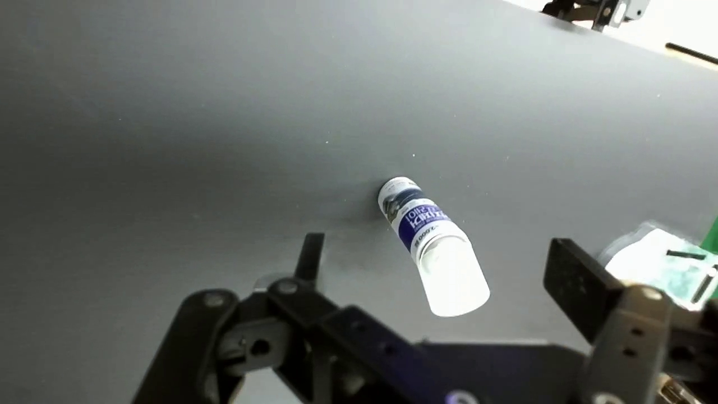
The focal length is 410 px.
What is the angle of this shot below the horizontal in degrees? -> 63 degrees
